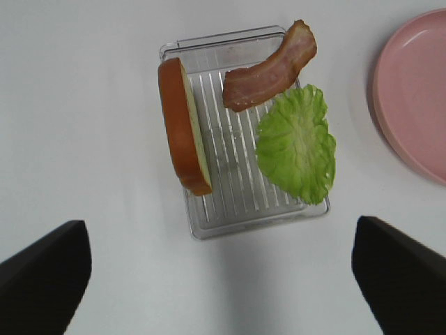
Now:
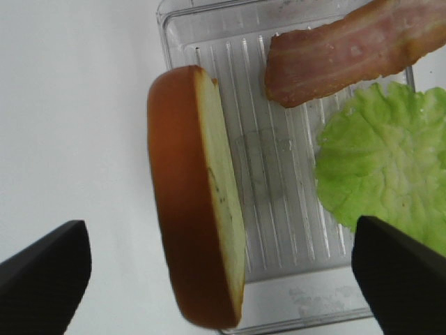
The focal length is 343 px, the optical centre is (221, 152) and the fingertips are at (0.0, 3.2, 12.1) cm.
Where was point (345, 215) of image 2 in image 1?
[276, 178]
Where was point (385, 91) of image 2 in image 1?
[288, 95]
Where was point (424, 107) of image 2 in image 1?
[304, 97]
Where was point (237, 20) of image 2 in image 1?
[205, 60]
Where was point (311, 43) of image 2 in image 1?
[249, 75]
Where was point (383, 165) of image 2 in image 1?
[293, 140]
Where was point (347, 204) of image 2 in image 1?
[276, 170]
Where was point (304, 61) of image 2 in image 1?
[245, 84]
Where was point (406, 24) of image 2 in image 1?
[292, 56]
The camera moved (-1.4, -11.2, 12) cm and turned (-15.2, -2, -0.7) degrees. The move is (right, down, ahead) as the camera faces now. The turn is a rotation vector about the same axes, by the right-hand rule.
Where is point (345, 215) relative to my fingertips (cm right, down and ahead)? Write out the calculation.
Match in image 1: (276, 178)
Lens distortion: small
Corrected for the turn = (276, 178) rotated by (15.2, 2, 0.7) degrees = (290, 87)
Disparity in y = 87 - 215 = -128 px
Pixels from centre = 87 - 152 = -65 px
Depth = (focal length * move down - pixels from centre * move ahead) / disparity = (343 * (-11.2) - (-65) * 12) / (-128) = (-3841.6 - (-780)) / (-128) = -3061.6 / (-128) = 23.9 cm
Right of the camera = (x - centre x) * depth / focal length = (345 - 221) * 23.9 / 343 = 8.6 cm
Down from the camera = (y - centre y) * depth / focal length = (215 - 152) * 23.9 / 343 = 4.4 cm
Offset = (right, down, depth) - fingertips = (8.6, 4.4, 23.9) - (0.0, 3.2, 12.1) = (8.6, 1.2, 11.8) cm
Would the fingertips close on that exact spot? no
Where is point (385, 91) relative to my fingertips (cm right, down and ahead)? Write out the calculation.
Match in image 1: (288, 95)
Lens distortion: small
Corrected for the turn = (288, 95) rotated by (15.2, 2, 0.7) degrees = (308, -5)
Disparity in y = -5 - 91 = -96 px
Pixels from centre = -5 - 152 = -157 px
Depth = (focal length * move down - pixels from centre * move ahead) / disparity = (343 * (-11.2) - (-157) * 12) / (-96) = (-3841.6 - (-1884)) / (-96) = -1957.6 / (-96) = 20.4 cm
Right of the camera = (x - centre x) * depth / focal length = (385 - 221) * 20.4 / 343 = 9.8 cm
Down from the camera = (y - centre y) * depth / focal length = (91 - 152) * 20.4 / 343 = -3.6 cm
Offset = (right, down, depth) - fingertips = (9.8, -3.6, 20.4) - (0.0, 3.2, 12.1) = (9.8, -6.8, 8.3) cm
Would the fingertips close on that exact spot? no
